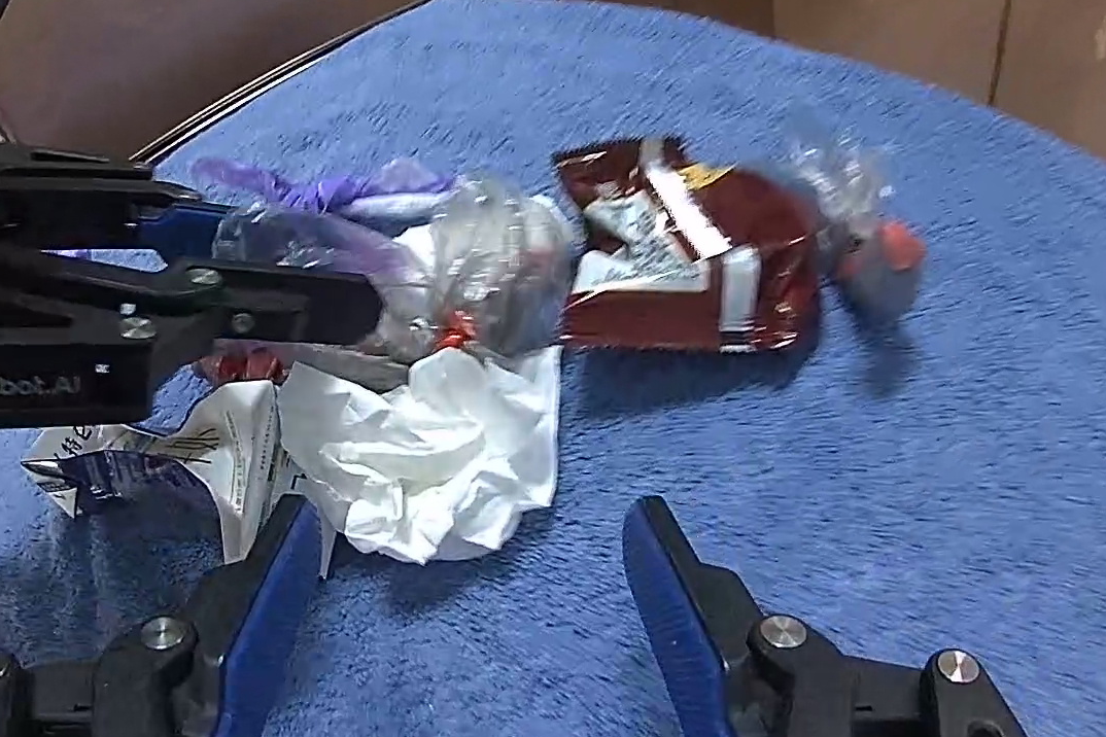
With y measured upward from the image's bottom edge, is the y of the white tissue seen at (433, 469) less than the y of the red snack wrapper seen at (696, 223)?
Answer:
Yes.
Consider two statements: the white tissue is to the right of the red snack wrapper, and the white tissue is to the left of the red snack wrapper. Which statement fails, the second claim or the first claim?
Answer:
The first claim.
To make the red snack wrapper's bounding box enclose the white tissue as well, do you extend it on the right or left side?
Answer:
Left.
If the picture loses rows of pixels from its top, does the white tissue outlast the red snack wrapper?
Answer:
Yes.
